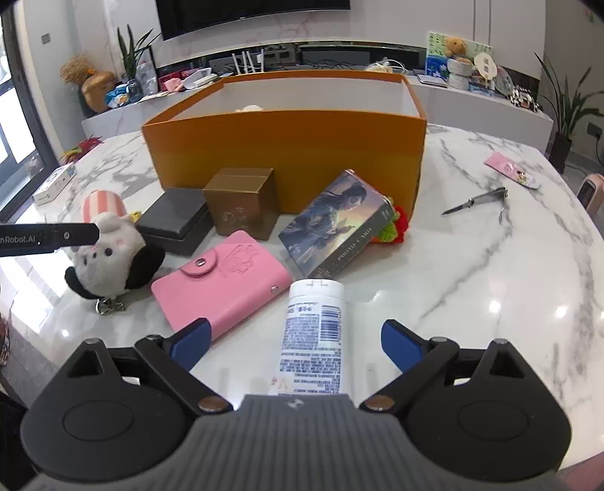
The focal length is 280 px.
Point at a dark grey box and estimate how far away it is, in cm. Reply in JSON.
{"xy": [177, 223], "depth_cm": 25.9}
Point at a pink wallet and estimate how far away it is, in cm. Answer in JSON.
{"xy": [223, 280], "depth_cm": 22.1}
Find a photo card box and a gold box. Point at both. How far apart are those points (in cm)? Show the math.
Photo card box: at (336, 223), depth ≈ 22.1 cm
Gold box: at (242, 200), depth ≈ 24.7 cm
Difference across the image ≈ 8.3 cm
Depth difference = 24.7 - 22.1 = 2.6 cm
Straight-line distance = √(difference across the image² + depth difference²) = √(8.3² + 2.6²) = 8.7 cm
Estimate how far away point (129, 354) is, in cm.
7.8
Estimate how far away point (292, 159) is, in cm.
25.1
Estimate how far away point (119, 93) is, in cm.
156.4
